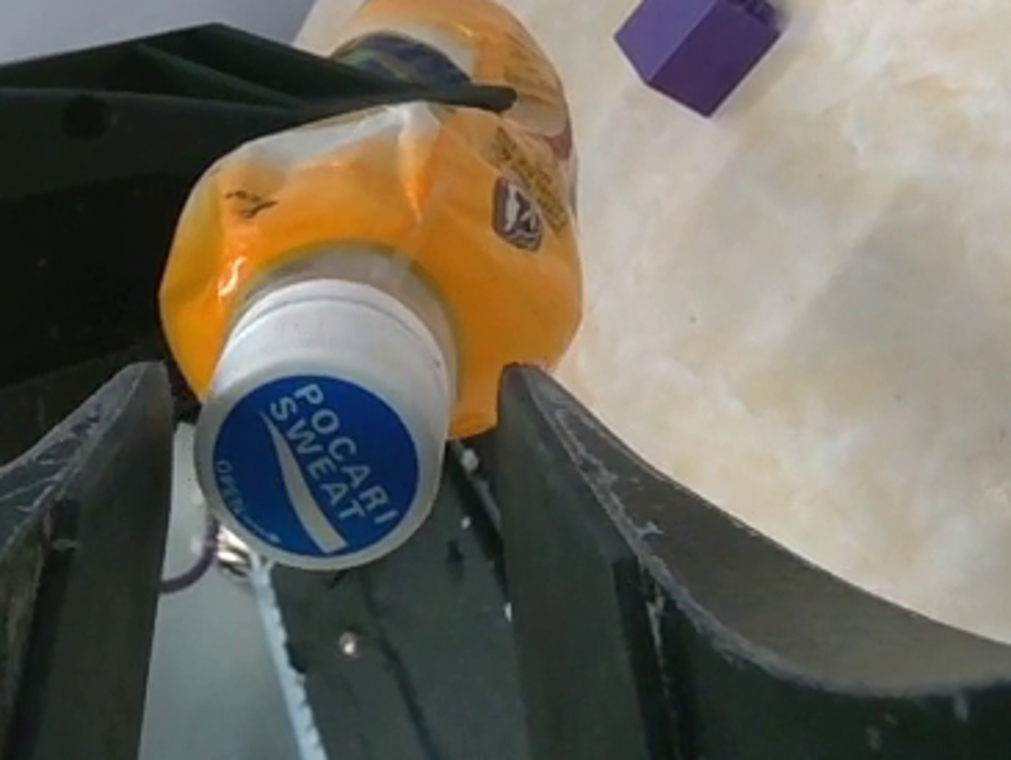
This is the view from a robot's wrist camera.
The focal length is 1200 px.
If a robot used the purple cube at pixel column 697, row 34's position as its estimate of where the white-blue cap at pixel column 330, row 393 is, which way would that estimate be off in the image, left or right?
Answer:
Right
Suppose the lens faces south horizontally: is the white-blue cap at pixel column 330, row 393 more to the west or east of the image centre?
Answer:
East
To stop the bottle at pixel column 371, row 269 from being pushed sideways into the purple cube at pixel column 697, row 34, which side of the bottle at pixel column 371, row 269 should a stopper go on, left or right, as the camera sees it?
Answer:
Right
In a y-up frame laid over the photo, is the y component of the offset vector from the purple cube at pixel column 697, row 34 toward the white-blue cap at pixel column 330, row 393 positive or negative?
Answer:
Negative
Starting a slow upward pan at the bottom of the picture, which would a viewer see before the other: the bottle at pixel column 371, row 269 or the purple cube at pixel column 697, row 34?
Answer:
The bottle
